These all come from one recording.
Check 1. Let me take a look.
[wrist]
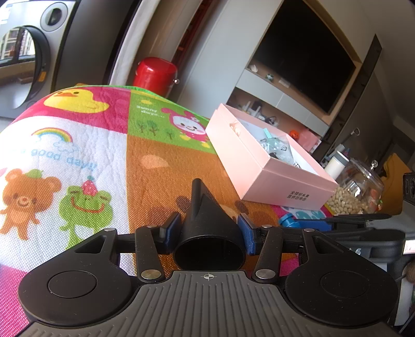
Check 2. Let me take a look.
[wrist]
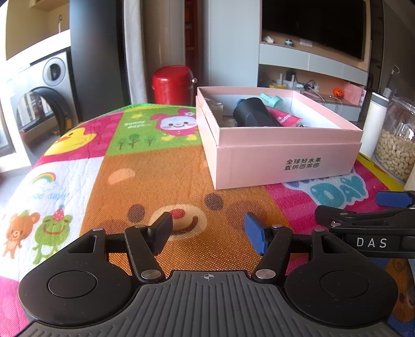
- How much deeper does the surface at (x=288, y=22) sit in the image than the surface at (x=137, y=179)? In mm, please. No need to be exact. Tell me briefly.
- 1151 mm, approximately.
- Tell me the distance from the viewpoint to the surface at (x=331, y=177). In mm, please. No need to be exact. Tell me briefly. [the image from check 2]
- Maybe 217 mm.
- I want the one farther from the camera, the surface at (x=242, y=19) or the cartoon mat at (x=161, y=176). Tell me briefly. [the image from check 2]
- The surface at (x=242, y=19), it's more distant.
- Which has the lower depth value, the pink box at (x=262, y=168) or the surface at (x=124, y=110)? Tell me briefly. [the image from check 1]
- The pink box at (x=262, y=168), it seems.
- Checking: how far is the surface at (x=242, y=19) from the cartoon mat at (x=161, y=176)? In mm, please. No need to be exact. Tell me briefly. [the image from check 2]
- Roughly 1671 mm.
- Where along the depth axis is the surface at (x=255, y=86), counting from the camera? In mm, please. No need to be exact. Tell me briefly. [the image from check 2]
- Looks like 1619 mm.
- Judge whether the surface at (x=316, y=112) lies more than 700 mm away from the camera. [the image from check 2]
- nope
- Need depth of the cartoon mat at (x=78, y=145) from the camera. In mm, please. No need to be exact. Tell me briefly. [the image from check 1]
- I'd estimate 178 mm.
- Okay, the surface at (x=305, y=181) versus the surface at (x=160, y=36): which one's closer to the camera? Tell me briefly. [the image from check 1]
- The surface at (x=305, y=181) is in front.
